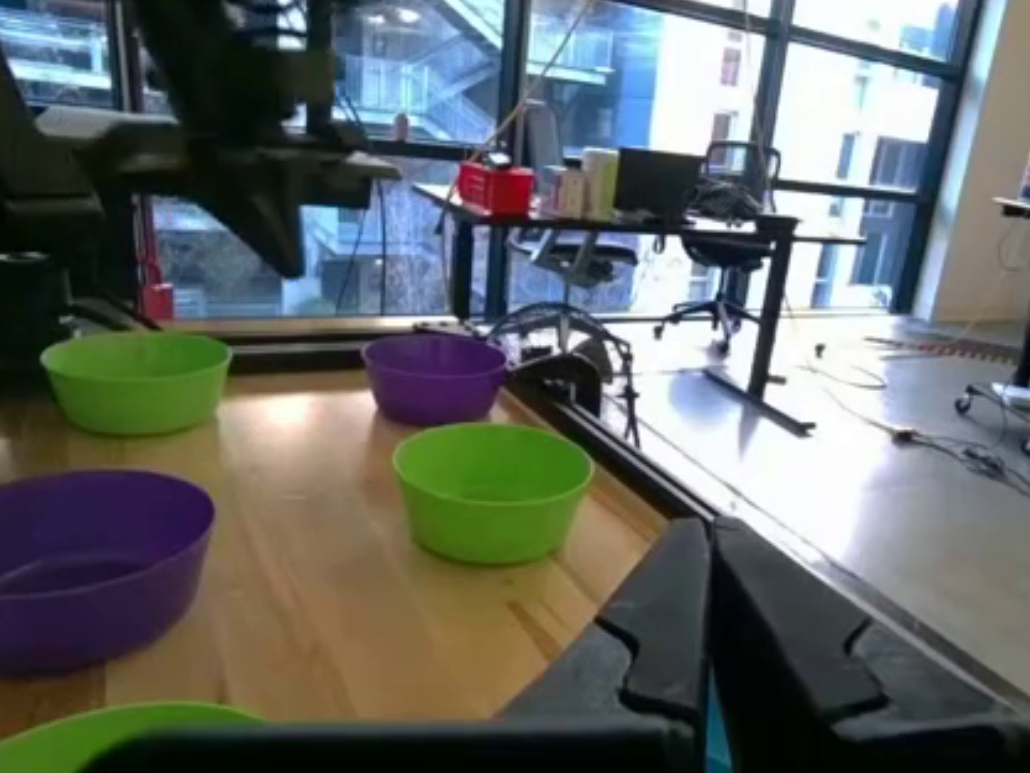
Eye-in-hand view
Question: Does moving the purple mini bowl at 48,564 to the image centre require increasing its x-coordinate?
Answer: Yes.

Question: If the photo were mistakenly rotated 180 degrees and then flipped top-to-bottom, which side of centre would the purple mini bowl at 48,564 be on, left or right?
Answer: Right.

